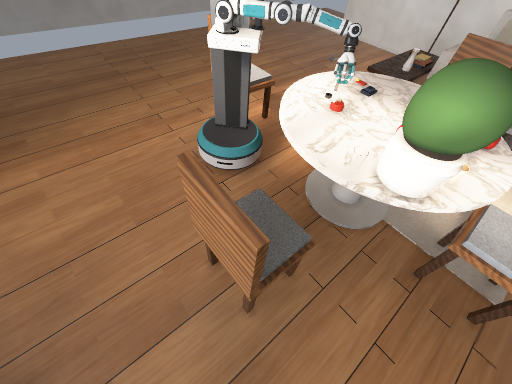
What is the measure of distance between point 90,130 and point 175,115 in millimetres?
861

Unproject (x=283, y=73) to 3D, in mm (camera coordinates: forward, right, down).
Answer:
(3583, 422, -1819)

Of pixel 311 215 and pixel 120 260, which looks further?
pixel 311 215

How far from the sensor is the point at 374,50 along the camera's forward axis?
14.860ft

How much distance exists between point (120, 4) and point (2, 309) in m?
5.313

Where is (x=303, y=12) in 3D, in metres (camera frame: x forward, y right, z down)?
(1.285, 0.261, -0.988)

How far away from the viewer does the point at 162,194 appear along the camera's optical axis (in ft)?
6.362

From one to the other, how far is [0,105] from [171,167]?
218.9cm

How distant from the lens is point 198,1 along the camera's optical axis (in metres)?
5.198

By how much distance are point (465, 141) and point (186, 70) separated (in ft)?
11.563

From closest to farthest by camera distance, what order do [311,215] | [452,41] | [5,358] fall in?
[5,358], [311,215], [452,41]

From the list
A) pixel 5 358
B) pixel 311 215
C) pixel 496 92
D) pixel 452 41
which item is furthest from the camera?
pixel 452 41

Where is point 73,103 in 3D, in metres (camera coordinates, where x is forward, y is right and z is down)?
(2.681, -2.096, -1.016)

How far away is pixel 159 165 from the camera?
214.9 centimetres

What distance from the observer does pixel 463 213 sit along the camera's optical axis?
2.018 meters

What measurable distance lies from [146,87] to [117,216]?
2.017 meters

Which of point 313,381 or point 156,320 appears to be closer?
point 313,381

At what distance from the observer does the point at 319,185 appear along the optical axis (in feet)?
6.860

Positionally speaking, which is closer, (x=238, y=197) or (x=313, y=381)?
(x=313, y=381)

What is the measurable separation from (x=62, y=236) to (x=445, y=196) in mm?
2333

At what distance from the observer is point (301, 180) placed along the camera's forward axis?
2156mm

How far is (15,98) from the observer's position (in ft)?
8.735

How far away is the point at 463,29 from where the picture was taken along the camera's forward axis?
3.644 meters
